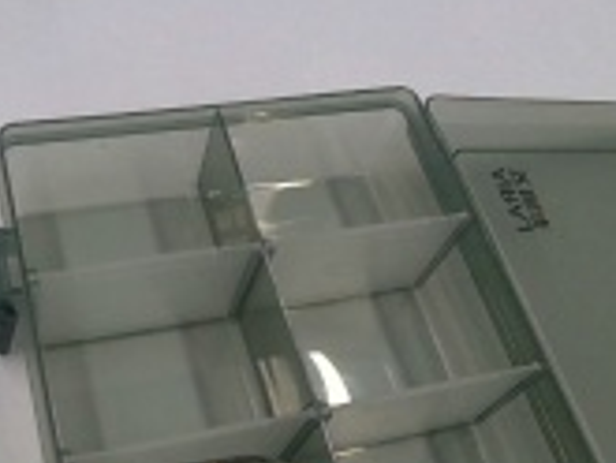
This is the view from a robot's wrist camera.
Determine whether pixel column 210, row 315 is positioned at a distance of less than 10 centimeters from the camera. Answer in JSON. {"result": false}
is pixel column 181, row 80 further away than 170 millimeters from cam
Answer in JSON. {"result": true}
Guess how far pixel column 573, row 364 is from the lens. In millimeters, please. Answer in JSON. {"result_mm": 263}
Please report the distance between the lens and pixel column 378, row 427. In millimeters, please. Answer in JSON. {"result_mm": 223}
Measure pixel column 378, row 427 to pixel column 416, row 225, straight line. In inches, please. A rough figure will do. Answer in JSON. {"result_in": 2}
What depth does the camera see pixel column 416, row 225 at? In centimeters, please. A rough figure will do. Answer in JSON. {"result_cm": 24}
